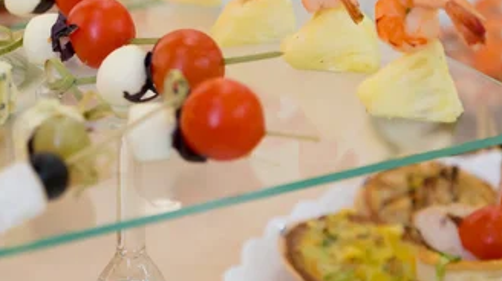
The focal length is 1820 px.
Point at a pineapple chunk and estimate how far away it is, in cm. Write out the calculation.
Pixel: (413, 87)
Edge pixels: (358, 93), (455, 84)
Size in pixels = √((455 − 358)² + (93 − 84)²) = 97 px
Physical size ≈ 3.3 cm
Depth = focal length × physical size / size in pixels = 1820 × 3.3 / 97 = 61.9 cm
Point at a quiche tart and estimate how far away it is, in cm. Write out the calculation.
Pixel: (420, 191)
Edge pixels: (355, 199), (490, 185)
Size in pixels = √((490 − 355)² + (199 − 185)²) = 136 px
Physical size ≈ 5.9 cm
Depth = focal length × physical size / size in pixels = 1820 × 5.9 / 136 = 79.0 cm
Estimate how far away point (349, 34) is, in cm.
65.6
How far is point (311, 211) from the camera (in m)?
0.796
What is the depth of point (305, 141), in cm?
60.1
